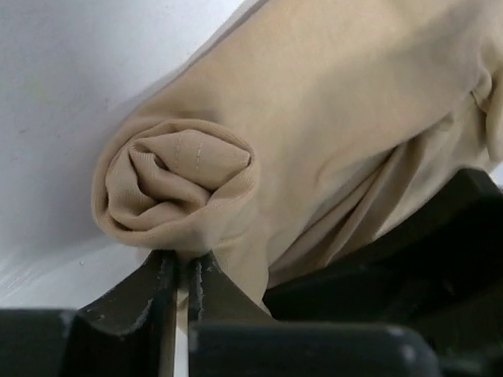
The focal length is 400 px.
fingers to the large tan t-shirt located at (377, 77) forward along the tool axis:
8.0cm
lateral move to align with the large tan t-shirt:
8.6cm right
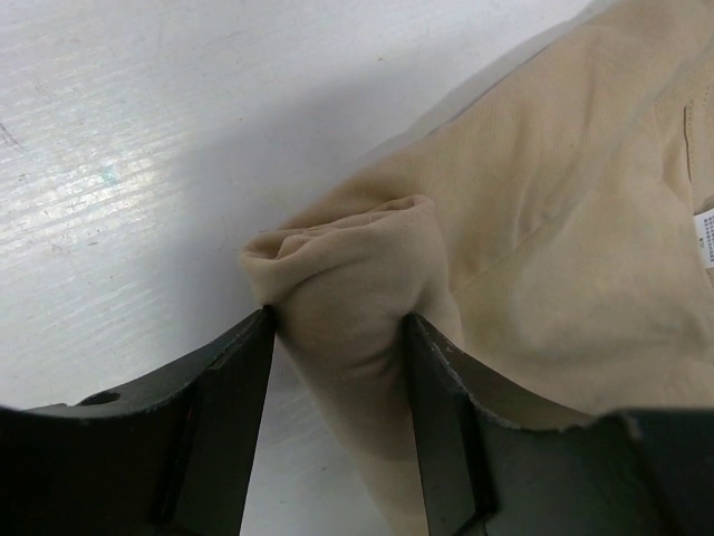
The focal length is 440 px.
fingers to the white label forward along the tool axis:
8.6cm
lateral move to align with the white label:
18.9cm right
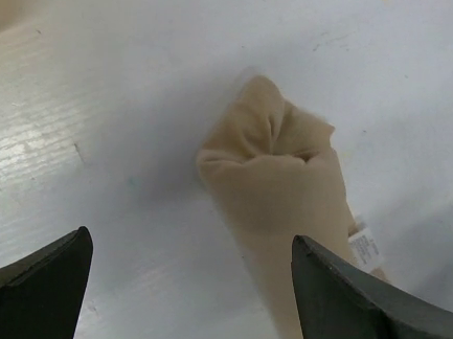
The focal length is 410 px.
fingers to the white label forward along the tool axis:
7.1cm
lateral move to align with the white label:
12.2cm right
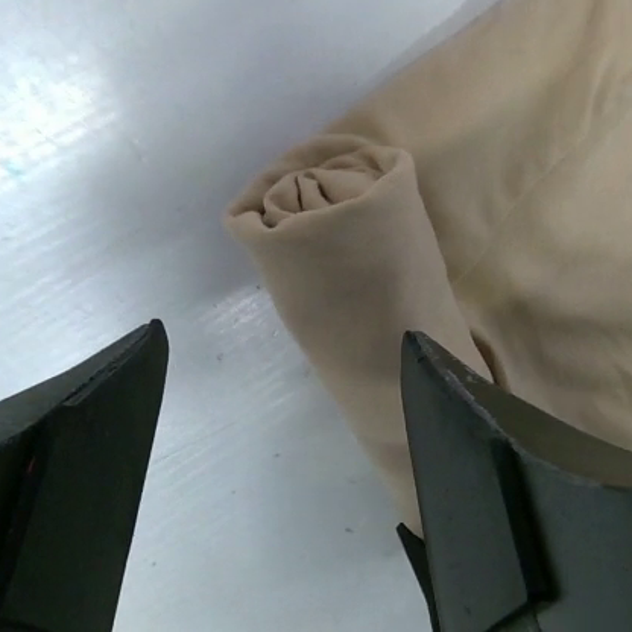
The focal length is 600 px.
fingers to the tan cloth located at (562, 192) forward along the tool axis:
8.7cm
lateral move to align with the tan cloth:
10.2cm right
